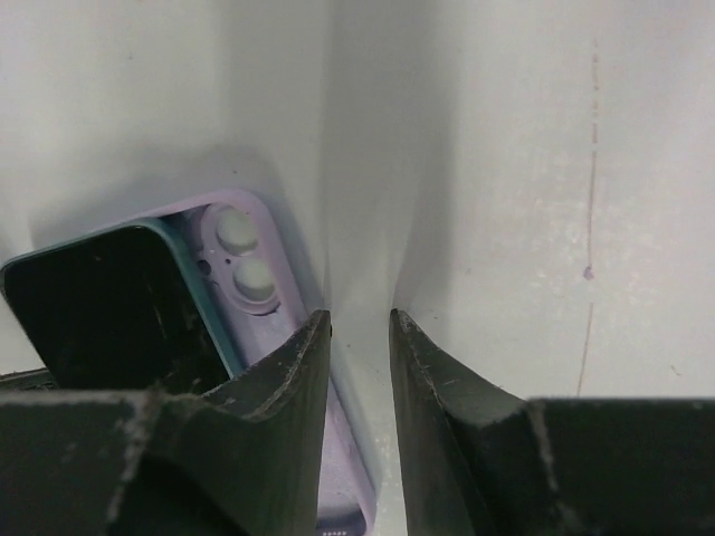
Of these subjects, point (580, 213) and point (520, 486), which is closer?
point (520, 486)

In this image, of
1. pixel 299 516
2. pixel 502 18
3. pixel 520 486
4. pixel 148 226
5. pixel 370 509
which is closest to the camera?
pixel 520 486

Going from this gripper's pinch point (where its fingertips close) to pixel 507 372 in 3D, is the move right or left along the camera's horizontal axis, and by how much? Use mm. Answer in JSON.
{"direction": "right", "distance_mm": 55}

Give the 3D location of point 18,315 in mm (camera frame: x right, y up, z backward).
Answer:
(-127, -20, -163)

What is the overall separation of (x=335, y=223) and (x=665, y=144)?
10.1 cm

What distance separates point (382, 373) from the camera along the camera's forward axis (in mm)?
167

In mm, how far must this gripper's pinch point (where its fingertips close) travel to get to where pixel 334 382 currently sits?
39

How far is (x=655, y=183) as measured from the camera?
125 millimetres

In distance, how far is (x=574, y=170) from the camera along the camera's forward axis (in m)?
0.13

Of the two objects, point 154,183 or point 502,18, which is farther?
point 154,183

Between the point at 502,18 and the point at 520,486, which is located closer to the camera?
the point at 520,486

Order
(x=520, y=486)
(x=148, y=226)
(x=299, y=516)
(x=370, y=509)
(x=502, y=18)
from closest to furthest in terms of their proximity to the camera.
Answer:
(x=520, y=486)
(x=299, y=516)
(x=502, y=18)
(x=148, y=226)
(x=370, y=509)

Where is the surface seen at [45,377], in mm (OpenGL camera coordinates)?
(-123, -46, -171)

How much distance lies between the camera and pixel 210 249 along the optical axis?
15.8 centimetres

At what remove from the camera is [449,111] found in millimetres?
132

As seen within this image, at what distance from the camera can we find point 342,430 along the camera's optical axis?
17.6cm

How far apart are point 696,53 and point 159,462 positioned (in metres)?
0.15

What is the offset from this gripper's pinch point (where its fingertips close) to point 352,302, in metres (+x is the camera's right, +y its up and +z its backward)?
(-0.001, 0.003, -0.011)

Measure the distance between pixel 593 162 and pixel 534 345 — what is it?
0.204 ft

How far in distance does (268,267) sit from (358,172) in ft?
0.15

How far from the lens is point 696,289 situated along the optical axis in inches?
5.22

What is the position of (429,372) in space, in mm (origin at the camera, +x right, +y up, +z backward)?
(15, -23, -90)

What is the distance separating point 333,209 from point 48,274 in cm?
10.5

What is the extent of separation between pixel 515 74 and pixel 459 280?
0.07 meters

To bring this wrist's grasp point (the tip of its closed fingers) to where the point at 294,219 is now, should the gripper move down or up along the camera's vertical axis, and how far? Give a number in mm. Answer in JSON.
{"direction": "up", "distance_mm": 32}

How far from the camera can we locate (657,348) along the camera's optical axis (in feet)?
0.46

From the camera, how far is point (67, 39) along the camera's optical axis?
149mm
